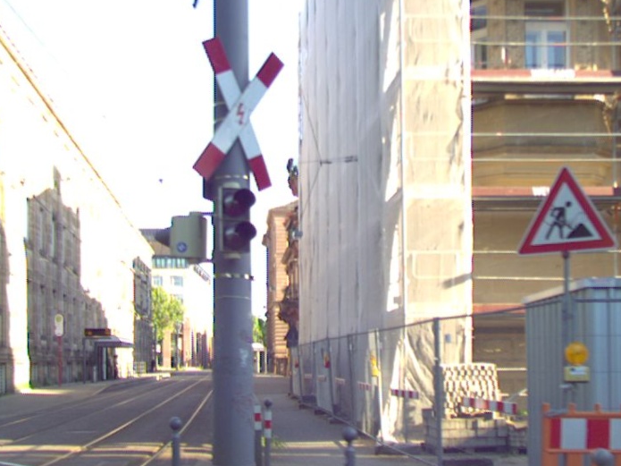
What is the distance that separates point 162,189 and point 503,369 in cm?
859

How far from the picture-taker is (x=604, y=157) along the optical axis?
17.3 meters

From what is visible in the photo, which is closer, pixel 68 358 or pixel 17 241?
pixel 17 241

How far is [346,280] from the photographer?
21765 mm

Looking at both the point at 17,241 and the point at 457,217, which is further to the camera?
the point at 17,241

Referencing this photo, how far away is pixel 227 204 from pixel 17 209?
38727 mm

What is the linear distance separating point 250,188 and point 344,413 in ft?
38.9

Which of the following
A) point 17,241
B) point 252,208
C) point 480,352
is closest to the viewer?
point 252,208

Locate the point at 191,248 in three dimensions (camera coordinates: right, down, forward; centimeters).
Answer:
(-106, 14, 798)

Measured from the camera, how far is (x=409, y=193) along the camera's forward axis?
15.6 metres

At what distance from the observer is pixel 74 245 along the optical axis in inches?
2361

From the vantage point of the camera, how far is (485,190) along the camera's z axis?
17.4 meters

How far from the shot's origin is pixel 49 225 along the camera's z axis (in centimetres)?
5107

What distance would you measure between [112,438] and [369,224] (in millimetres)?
7057

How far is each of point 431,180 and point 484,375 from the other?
4.98 m

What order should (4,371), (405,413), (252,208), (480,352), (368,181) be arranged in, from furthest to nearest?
(4,371) > (368,181) > (480,352) > (405,413) > (252,208)

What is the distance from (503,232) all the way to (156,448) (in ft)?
25.3

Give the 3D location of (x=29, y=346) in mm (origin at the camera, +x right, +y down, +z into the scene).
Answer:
(-14718, 5751, 45966)

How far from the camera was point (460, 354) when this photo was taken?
15.4 meters

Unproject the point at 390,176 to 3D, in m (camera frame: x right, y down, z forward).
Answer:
(1.44, -0.96, 16.32)

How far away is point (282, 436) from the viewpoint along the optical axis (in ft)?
63.4

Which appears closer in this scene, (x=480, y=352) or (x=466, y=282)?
(x=466, y=282)

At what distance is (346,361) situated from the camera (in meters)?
17.9
